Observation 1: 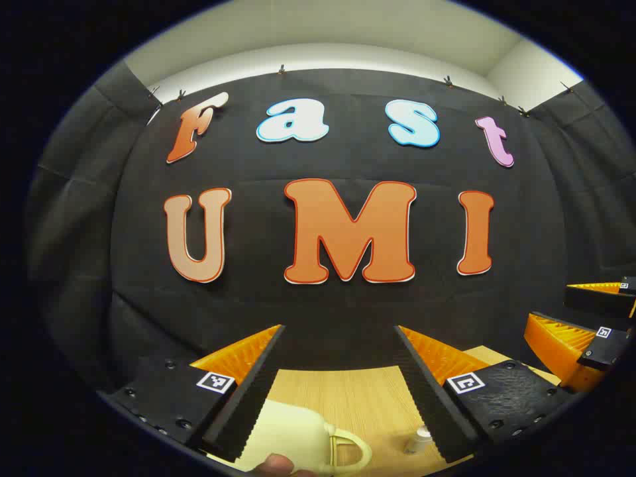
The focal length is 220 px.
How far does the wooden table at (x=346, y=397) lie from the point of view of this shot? Approximately 491 millimeters.
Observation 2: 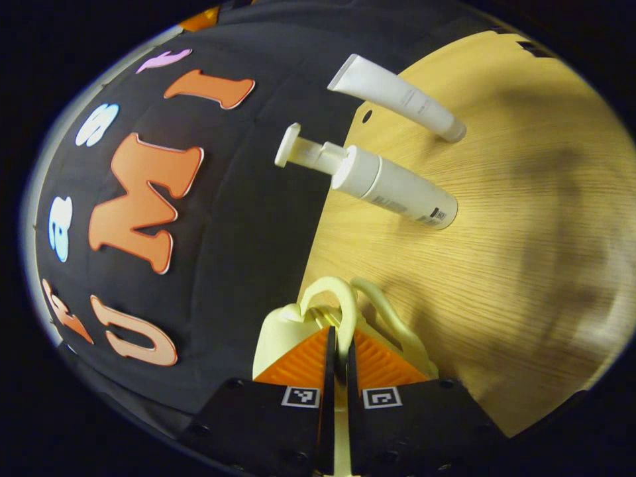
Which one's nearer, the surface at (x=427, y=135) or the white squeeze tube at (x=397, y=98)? The white squeeze tube at (x=397, y=98).
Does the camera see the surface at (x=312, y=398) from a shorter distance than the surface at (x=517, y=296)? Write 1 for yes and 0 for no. 1
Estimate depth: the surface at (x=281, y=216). Approximately 663 millimeters.
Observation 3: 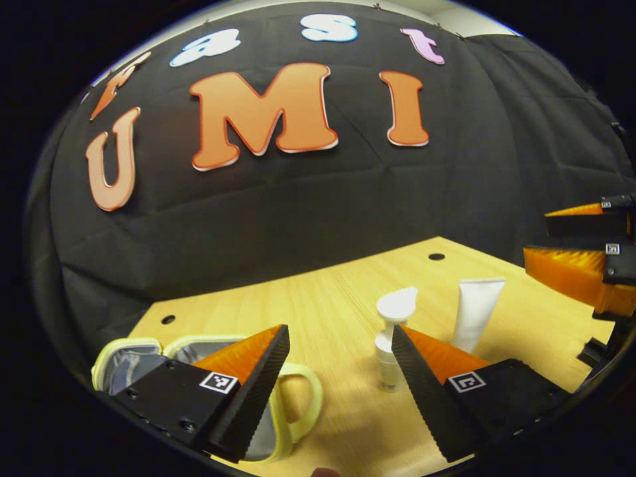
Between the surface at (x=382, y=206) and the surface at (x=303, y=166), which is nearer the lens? The surface at (x=303, y=166).
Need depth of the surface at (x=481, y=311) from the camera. Approximately 189 millimeters.
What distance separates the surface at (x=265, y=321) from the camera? Approximately 489 millimeters.
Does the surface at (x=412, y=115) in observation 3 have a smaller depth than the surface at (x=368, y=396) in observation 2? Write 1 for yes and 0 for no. 0
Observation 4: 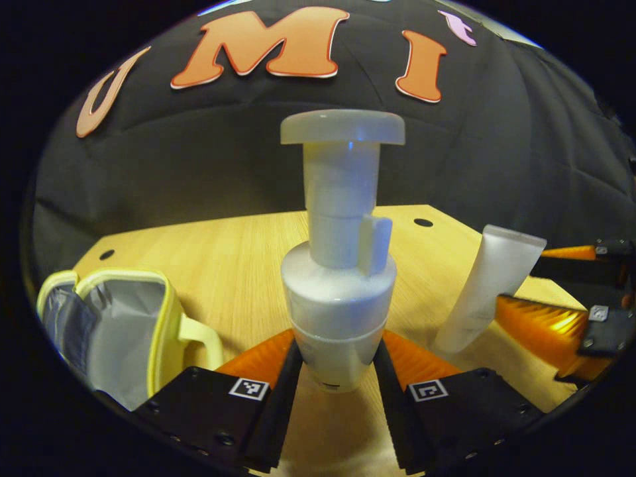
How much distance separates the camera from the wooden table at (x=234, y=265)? Approximately 362 millimeters.
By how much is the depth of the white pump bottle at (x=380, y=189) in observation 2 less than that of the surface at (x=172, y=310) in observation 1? 478 millimeters.
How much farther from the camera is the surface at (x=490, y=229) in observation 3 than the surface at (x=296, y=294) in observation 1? 168 millimeters.
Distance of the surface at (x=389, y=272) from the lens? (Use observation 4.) Approximately 81 millimeters.
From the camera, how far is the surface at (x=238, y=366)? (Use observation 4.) Approximately 84 millimeters.
